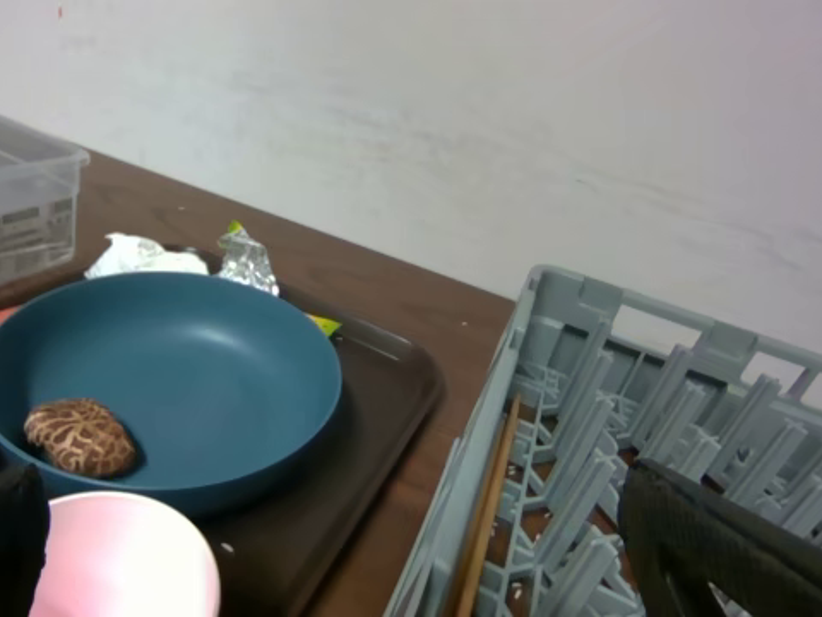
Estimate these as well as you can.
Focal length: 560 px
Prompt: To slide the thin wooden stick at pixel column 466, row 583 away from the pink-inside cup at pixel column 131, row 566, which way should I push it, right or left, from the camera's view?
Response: right

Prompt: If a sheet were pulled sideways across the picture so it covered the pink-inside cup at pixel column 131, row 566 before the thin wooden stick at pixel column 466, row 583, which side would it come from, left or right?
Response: left

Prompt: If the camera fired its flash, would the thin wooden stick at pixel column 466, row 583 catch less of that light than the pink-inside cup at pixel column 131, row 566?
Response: yes

